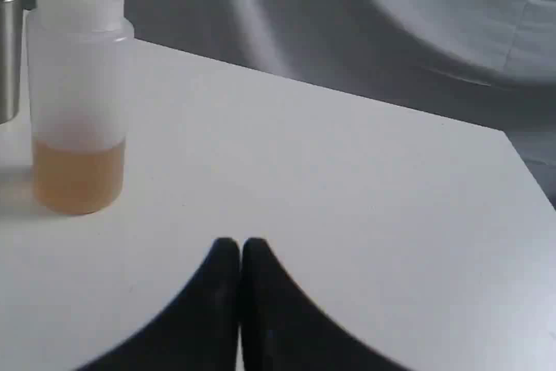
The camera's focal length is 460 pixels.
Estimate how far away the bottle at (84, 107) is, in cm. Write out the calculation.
Actual span ~ 6.6 cm
Edge pixels: (30, 107), (126, 107)
Span in pixels = 126 - 30 = 96 px
Depth = focal length * actual span / span in pixels = 460 * 6.6 / 96 = 31.6 cm
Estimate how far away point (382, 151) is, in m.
0.586
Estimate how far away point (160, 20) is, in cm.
127.8
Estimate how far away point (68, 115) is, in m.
0.319
